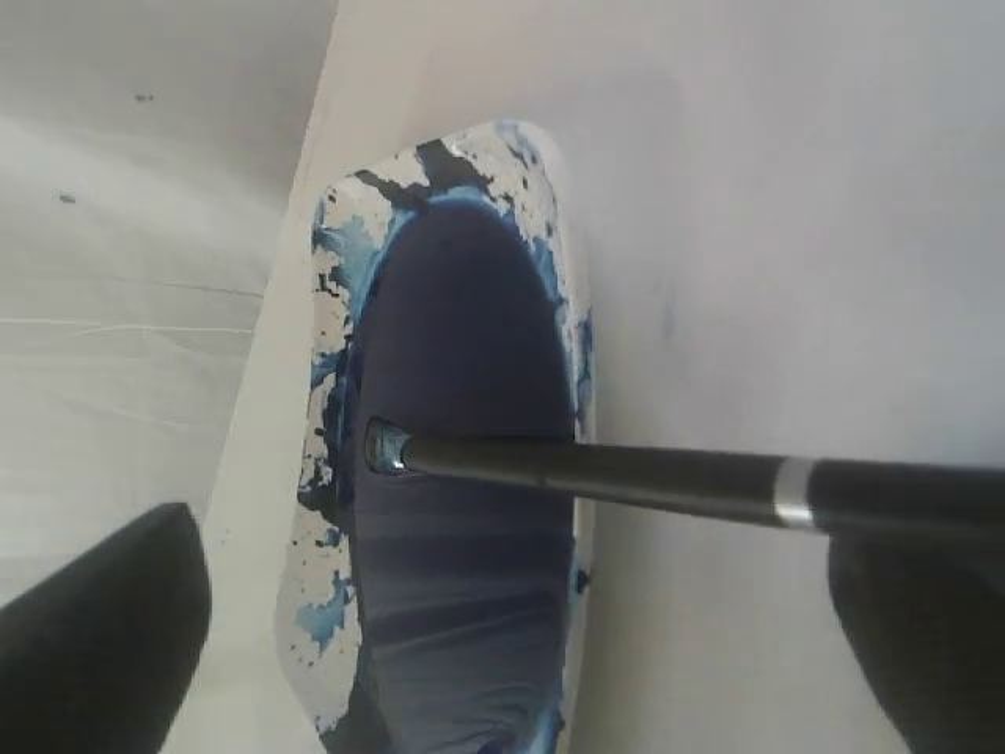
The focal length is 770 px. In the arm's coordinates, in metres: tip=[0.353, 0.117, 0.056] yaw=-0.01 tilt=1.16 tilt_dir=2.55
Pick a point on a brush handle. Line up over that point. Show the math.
Brush handle: at (944, 506)
Going straight down, the gripper lands at: (784, 550)
Gap right in the picture ≈ 0.054 m
Gap up in the picture ≈ 0.011 m
Picture right, in the arm's axes = (cos(yaw), sin(yaw)) = (cos(-0.01), sin(-0.01)) = (1.000, -0.010)
Picture up, in the arm's axes = (-sin(yaw), cos(yaw)) = (0.010, 1.000)
Move = gap right × picture right + gap up × picture up = 0.054 × (1.000, -0.010) + 0.011 × (0.010, 1.000) = (0.054, 0.010) m
New position = tip + move = (0.353, 0.117) + (0.054, 0.010) = (0.407, 0.127) m
Length of the move = √(0.054² + 0.010²) = 0.055 m
Lined up already (within 0.02 m)? 0.055 ≥ 0.02, so no
